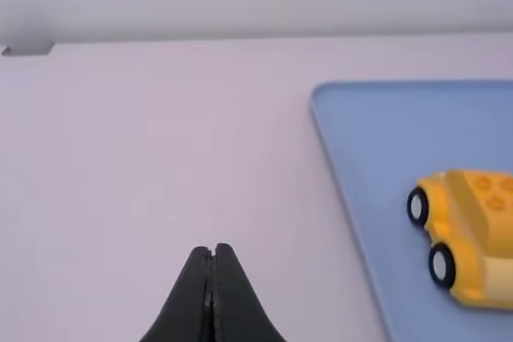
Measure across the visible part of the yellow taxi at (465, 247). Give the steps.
Actual size ~ 8.3 cm
Endpoints: (465, 171), (465, 305)
Size in the image = 305 - 171 = 134 px
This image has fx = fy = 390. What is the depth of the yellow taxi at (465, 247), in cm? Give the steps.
Distance from the camera = focal length * actual size / size in the image = 390 * 8.3 / 134 = 24.2 cm
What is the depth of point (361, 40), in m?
0.530
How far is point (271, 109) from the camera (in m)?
0.409
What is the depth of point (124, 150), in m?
0.363
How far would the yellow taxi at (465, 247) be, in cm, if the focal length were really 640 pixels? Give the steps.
Distance from the camera = focal length * actual size / size in the image = 640 * 8.3 / 134 = 39.6 cm
